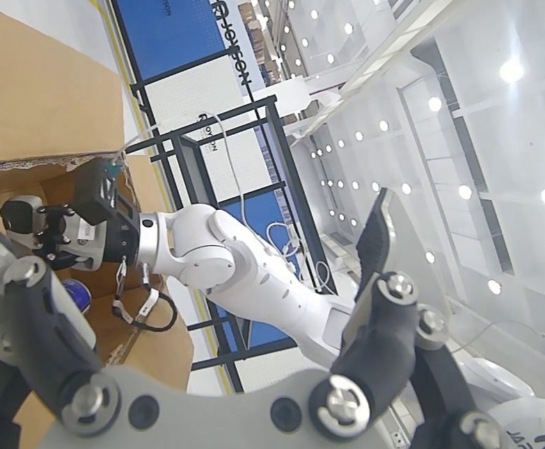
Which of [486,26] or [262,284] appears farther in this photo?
[486,26]

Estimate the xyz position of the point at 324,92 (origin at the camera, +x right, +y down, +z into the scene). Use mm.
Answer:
(888, -2224, 5605)

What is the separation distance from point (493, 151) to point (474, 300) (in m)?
2.347

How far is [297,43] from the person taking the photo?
18.233ft

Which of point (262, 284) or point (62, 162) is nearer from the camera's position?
point (62, 162)

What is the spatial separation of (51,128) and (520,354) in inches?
249.67

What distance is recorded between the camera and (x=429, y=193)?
5.600 metres

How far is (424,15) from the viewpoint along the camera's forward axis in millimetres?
4136

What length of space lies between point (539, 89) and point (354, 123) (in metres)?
2.809

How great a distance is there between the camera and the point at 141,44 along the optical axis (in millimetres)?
2991

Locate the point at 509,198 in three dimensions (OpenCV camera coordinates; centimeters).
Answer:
(311.5, -35.6, 480.8)

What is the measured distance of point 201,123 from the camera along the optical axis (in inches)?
40.90

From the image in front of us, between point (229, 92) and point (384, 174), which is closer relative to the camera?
point (229, 92)

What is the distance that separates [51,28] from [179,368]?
2.337 meters

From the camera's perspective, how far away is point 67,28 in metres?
2.011

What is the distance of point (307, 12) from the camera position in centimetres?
540.4

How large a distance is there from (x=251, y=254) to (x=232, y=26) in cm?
340.8

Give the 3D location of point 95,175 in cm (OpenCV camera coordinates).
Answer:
(-17.1, -4.6, 30.0)

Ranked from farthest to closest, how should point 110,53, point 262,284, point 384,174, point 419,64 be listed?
point 384,174, point 419,64, point 110,53, point 262,284

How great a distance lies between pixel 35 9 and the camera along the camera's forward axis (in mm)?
1635

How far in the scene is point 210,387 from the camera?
9.564 ft

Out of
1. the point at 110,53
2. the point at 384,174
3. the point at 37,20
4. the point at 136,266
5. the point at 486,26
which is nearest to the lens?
the point at 136,266

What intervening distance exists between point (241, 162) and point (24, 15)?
210.2 centimetres
